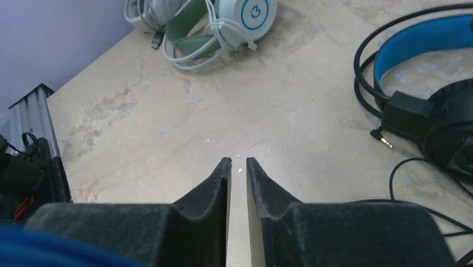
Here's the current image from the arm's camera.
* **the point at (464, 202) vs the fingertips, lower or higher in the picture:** lower
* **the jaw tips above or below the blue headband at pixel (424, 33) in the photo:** below
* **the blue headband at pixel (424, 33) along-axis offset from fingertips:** 188 millimeters
